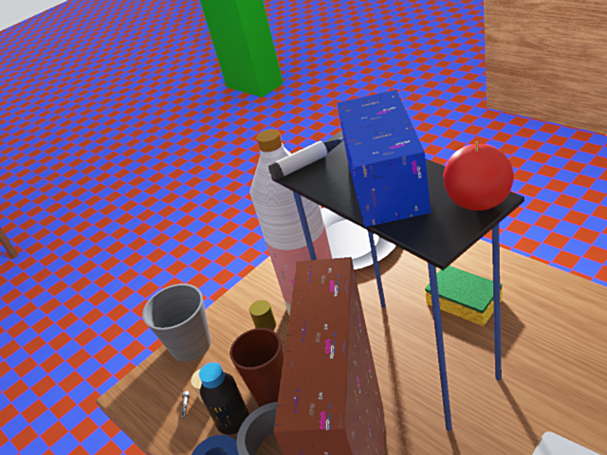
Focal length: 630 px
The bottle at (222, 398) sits 0.792m from the camera.
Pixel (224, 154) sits 2.632m from the camera.
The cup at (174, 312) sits 0.975m from the camera.
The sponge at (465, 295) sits 0.898m from the camera.
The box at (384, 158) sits 0.590m from the camera.
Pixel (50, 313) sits 2.063m from the camera.
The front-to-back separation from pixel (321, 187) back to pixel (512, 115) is 1.708m.
